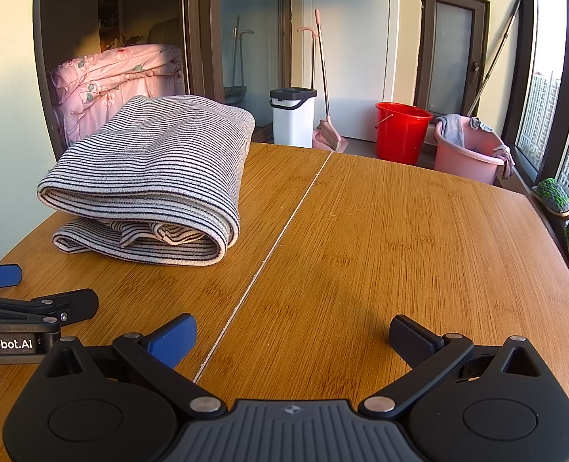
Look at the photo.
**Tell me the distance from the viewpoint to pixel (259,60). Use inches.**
67.9 in.

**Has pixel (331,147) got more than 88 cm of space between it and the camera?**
Yes.

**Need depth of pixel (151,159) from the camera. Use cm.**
19.7 cm.

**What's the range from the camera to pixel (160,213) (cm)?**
17.3 cm.

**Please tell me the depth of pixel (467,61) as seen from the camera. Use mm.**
1363 mm.

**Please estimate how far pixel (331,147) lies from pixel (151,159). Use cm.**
165.9 cm.

